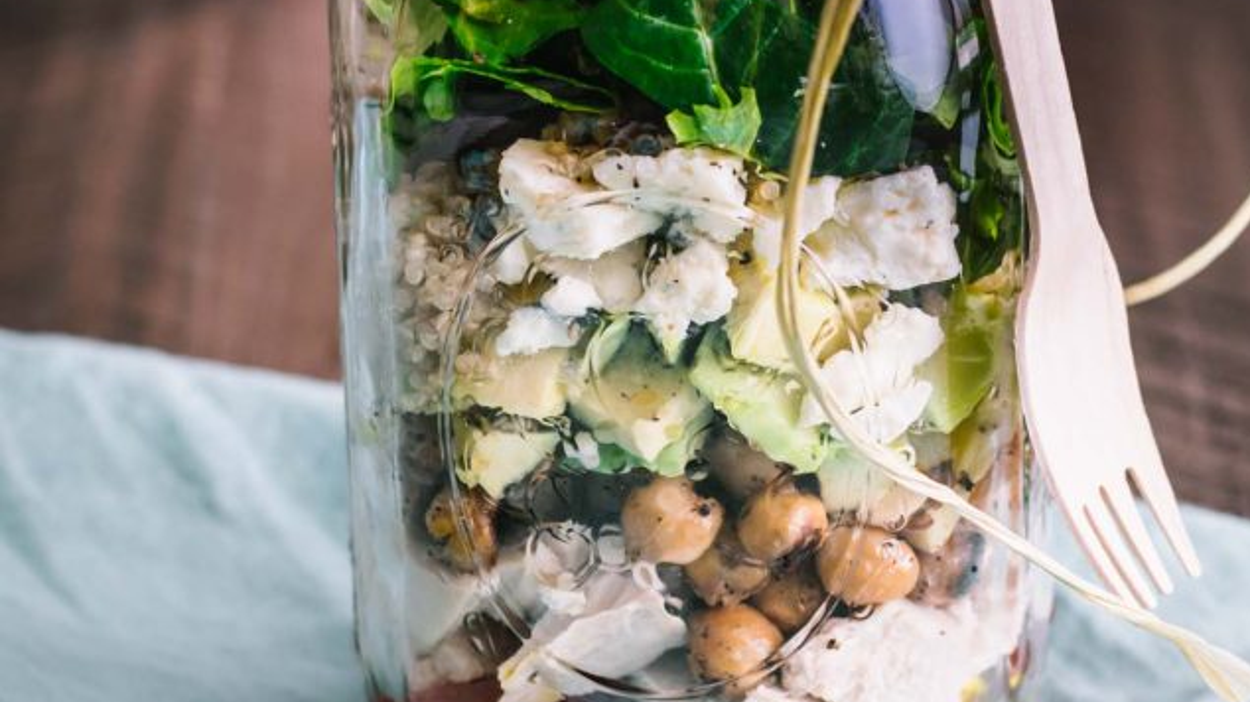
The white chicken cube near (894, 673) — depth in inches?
21.0 inches
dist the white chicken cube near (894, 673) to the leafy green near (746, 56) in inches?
3.7 inches
